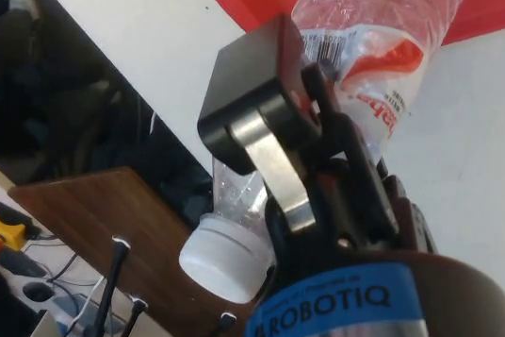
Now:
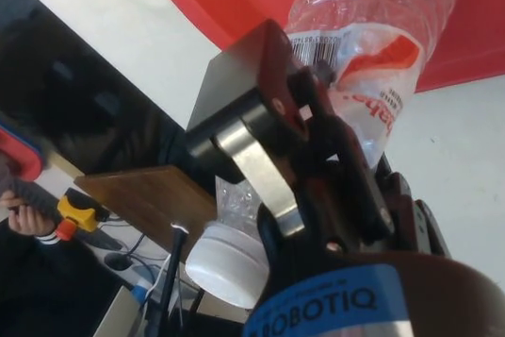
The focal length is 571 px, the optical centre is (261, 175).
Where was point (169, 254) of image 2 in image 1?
[101, 277]
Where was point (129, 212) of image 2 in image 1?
[65, 227]
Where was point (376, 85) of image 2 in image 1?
moved
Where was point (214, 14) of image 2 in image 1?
out of view
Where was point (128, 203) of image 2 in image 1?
[68, 215]
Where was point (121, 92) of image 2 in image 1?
[51, 117]
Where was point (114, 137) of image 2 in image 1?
[41, 162]
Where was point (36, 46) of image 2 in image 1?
out of view
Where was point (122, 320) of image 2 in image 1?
out of view
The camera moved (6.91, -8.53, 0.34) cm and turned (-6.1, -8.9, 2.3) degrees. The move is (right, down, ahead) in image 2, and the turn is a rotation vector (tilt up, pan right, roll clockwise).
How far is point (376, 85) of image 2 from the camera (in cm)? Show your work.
In image 1: it moved, so can't triangulate
Depth by eye ≈ 23.4 cm
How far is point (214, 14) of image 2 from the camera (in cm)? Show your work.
In image 1: out of view, so can't triangulate
Depth by eye ≈ 42.5 cm
